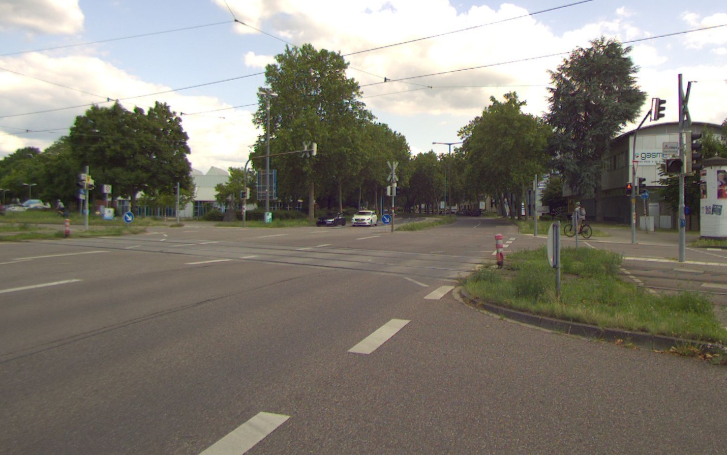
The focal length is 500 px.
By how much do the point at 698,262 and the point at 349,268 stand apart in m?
9.11

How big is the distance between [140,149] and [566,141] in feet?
159

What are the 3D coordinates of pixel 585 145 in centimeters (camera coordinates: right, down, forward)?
(2560, -903, 5563)

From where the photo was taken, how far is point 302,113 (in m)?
48.7

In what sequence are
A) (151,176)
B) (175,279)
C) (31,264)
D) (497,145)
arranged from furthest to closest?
(151,176), (497,145), (31,264), (175,279)

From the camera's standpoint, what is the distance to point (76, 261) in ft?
39.9

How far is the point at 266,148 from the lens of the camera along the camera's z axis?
45.2m

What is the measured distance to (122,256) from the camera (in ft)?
43.2

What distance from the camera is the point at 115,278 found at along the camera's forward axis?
9.55m

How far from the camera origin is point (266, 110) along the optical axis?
170 ft

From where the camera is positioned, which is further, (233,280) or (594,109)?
(594,109)

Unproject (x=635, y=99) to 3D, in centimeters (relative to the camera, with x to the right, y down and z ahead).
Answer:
(2574, -1161, 4531)

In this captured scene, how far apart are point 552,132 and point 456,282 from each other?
155ft

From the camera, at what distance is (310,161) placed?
55945mm

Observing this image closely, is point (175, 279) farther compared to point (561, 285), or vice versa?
point (175, 279)

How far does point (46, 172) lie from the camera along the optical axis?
76.8m

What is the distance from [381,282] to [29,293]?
18.1ft

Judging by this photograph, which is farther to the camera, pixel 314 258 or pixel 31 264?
pixel 314 258

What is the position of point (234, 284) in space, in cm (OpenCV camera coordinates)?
(-220, 93, 882)

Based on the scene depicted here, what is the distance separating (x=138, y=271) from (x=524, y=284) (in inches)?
295

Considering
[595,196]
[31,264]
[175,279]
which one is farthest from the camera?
[595,196]

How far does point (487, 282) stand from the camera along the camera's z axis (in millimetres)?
8238

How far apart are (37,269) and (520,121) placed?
42503mm
